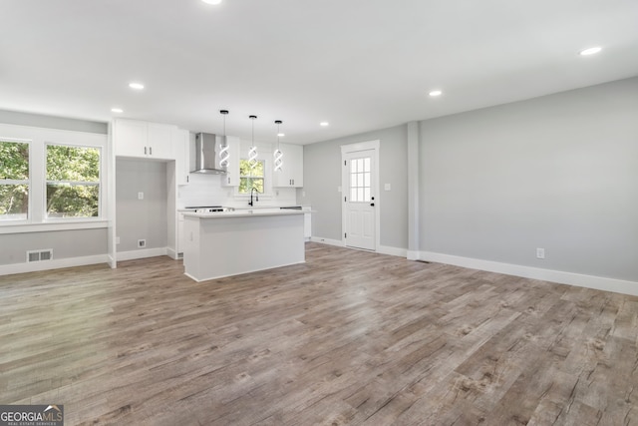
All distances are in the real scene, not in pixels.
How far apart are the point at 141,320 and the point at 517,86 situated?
197 inches

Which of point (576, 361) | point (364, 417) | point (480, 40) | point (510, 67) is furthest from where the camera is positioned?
point (510, 67)

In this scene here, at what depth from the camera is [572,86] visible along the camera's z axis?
12.6 feet

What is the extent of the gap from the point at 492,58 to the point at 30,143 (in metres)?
6.55

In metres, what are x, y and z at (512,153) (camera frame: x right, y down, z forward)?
(2.84, -0.88, 4.47)

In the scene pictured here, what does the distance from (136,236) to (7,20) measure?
162 inches

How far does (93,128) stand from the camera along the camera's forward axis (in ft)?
17.5

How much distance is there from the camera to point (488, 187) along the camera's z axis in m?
4.73

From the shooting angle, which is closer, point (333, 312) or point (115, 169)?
point (333, 312)

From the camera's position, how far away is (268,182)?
758cm

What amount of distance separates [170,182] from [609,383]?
6.46 meters

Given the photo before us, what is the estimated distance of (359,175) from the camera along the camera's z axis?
6707mm

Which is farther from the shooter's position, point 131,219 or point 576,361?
point 131,219

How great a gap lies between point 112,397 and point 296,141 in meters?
6.33

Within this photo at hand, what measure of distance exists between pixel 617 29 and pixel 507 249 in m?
2.93

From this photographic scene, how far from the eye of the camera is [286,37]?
2.62 metres

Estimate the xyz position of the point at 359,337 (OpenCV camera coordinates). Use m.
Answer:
(0.34, 1.04, 2.55)

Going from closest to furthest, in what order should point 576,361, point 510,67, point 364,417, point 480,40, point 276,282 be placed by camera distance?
point 364,417 → point 576,361 → point 480,40 → point 510,67 → point 276,282

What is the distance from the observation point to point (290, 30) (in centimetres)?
251

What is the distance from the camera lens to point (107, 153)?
5.42 m

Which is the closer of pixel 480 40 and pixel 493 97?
pixel 480 40

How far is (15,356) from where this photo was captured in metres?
2.26

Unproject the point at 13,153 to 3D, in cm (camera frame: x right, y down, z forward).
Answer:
(-474, -93, 473)
